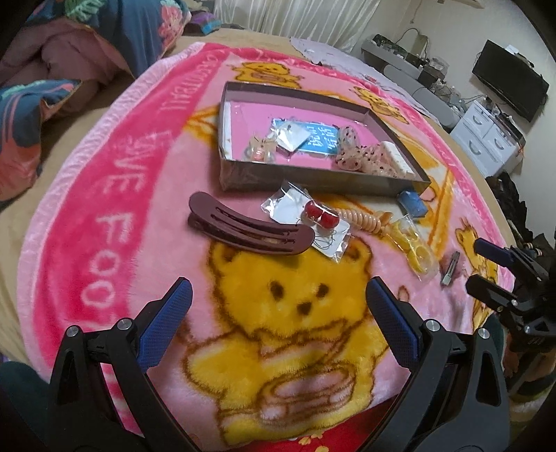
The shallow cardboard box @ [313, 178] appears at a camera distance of 8 in.
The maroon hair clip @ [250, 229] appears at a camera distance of 7 in.
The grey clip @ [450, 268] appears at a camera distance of 8 in.
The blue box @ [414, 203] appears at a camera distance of 10 in.
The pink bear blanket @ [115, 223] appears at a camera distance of 6 in.
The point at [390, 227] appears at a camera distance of 9 in.
